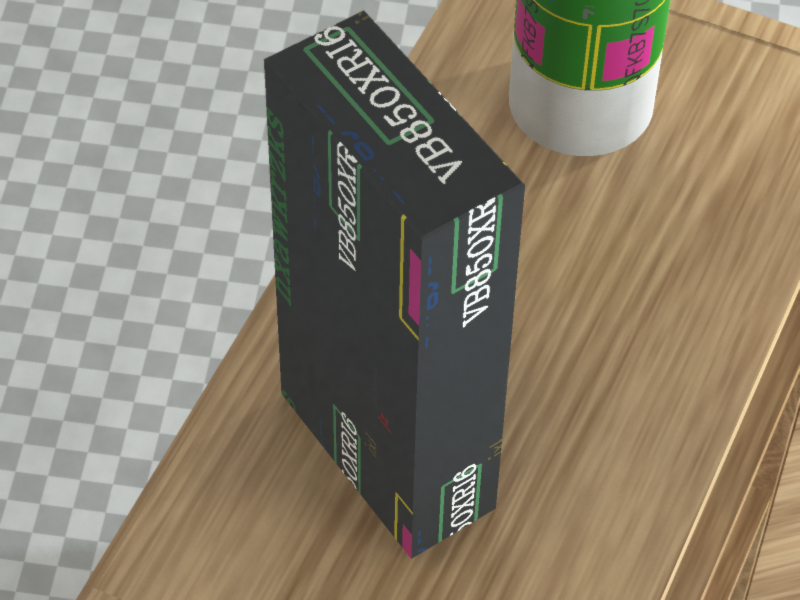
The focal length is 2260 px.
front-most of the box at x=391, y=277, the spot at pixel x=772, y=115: box at x=391, y=277
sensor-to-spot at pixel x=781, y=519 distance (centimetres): 124.6
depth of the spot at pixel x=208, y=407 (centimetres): 84.2
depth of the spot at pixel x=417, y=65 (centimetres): 94.5
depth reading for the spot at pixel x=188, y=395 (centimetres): 145.5
